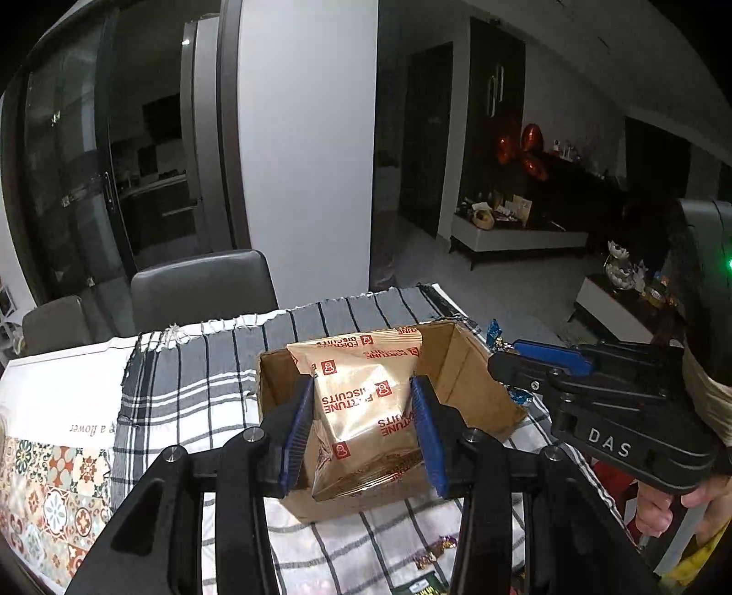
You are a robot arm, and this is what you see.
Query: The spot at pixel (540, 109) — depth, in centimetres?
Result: 184.4 centimetres
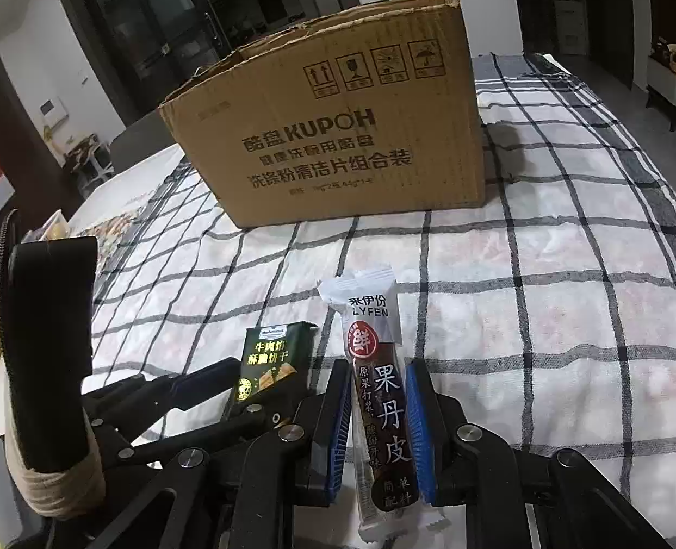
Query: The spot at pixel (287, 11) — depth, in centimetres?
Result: 283.7 centimetres
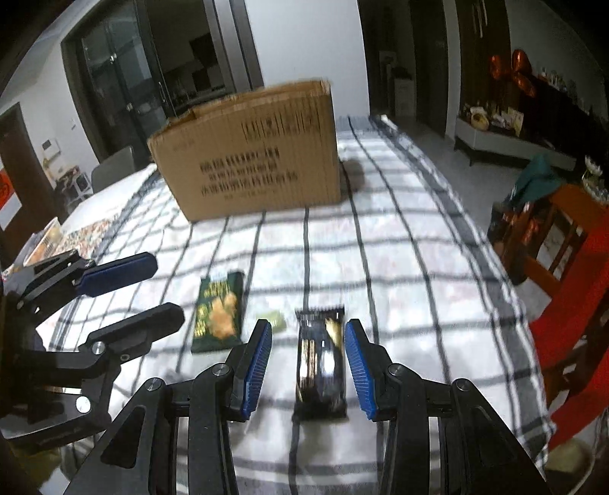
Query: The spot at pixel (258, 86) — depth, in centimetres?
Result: 106.4 centimetres
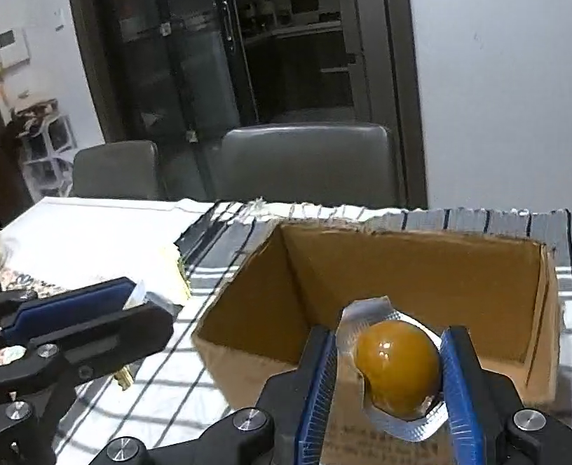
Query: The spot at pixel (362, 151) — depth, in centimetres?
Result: 71.8 centimetres
